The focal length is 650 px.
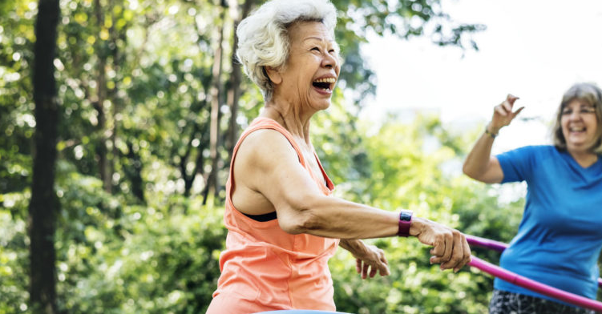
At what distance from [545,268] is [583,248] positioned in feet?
0.69

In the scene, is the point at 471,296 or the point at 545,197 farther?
the point at 471,296

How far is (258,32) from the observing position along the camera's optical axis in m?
2.15

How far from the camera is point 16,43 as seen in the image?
462 inches

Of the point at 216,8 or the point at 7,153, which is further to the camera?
the point at 216,8

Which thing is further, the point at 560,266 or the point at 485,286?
the point at 485,286

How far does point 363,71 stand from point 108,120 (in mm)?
9697

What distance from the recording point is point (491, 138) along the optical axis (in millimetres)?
3217

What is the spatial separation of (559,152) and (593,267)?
0.61 m

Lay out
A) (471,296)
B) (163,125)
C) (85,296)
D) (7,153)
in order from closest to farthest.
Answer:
1. (471,296)
2. (85,296)
3. (7,153)
4. (163,125)

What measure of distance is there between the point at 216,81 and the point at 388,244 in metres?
5.87

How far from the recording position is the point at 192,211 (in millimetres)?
7737

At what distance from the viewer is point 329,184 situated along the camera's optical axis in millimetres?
2306

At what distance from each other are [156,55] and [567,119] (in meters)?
14.3

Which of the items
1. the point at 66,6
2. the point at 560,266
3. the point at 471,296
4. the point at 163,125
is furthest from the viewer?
the point at 163,125

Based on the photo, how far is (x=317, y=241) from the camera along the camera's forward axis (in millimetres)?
2146

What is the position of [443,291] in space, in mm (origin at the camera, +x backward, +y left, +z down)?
(-6165, -1356, 1283)

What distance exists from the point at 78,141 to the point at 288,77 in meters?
13.4

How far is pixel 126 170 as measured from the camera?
18.3 metres

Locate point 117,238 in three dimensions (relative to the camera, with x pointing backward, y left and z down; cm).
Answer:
(-958, 271, 120)

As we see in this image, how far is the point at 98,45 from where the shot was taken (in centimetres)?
1309

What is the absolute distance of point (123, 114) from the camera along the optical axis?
1571 cm

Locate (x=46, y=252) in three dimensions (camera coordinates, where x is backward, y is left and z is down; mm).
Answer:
(-8295, 3244, 1223)
